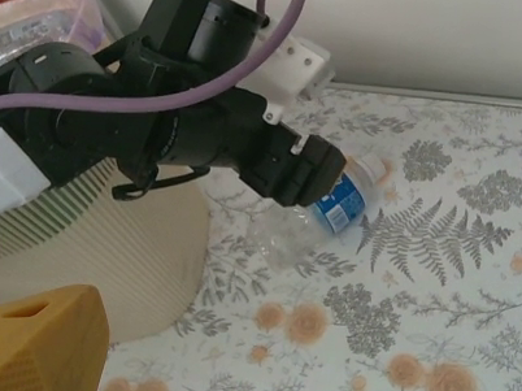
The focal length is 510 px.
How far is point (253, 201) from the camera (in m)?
0.634
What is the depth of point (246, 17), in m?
0.335
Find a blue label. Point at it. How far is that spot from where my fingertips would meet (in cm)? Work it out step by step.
Where the fingertips would meet: at (318, 310), depth ~ 9.4 cm
Blue label: at (342, 208), depth ~ 53.0 cm
Ahead = object depth - fingertip depth = 53.0 - 9.4 = 43.6 cm
Right of the fingertips ~ 2.7 cm
Down from the fingertips ~ 5.4 cm
Total distance = sqrt(ahead**2 + right**2 + down**2) = sqrt(43.6**2 + 2.7**2 + 5.4**2) = 44.0 cm
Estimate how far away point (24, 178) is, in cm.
27.6
